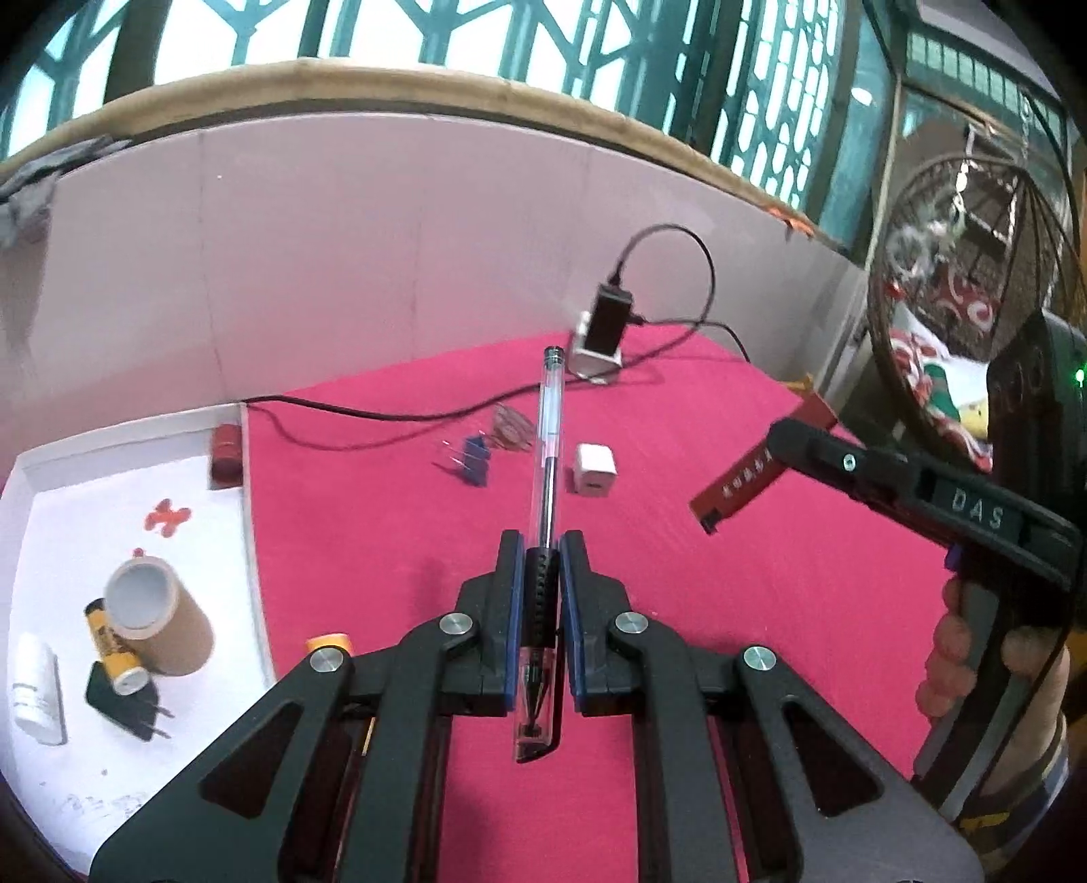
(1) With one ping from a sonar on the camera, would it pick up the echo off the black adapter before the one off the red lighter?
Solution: no
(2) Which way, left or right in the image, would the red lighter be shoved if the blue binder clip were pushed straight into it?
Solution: right
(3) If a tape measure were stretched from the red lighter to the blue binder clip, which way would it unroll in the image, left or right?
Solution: left
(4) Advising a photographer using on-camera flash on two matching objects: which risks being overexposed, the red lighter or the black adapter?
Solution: the red lighter
